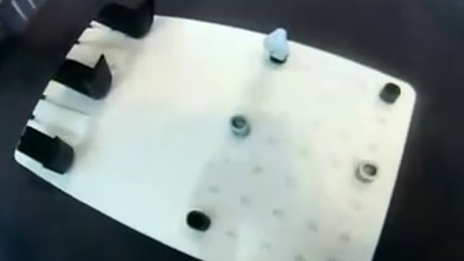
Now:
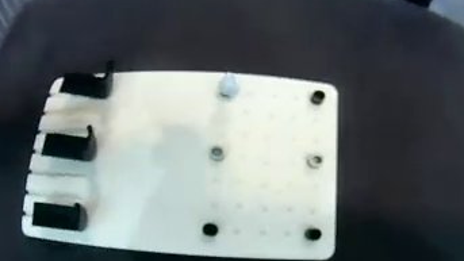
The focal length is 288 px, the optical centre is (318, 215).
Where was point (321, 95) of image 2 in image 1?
[395, 92]
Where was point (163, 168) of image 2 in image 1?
[170, 127]
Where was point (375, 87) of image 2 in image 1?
[462, 106]
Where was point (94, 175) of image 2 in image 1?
[97, 116]
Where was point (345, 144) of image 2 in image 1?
[411, 162]
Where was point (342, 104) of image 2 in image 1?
[418, 112]
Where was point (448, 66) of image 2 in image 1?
out of view
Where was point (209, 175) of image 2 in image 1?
[221, 150]
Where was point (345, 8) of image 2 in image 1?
[441, 14]
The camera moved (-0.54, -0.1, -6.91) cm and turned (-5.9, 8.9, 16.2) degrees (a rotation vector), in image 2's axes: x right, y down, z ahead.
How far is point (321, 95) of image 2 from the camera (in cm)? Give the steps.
Match in image 1: (395, 92)
Lens distortion: too large to triangulate
Estimated depth: about 24.0 cm
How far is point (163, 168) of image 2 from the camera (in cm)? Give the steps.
Match in image 1: (170, 127)
Lens distortion: too large to triangulate
Estimated depth: about 20.6 cm
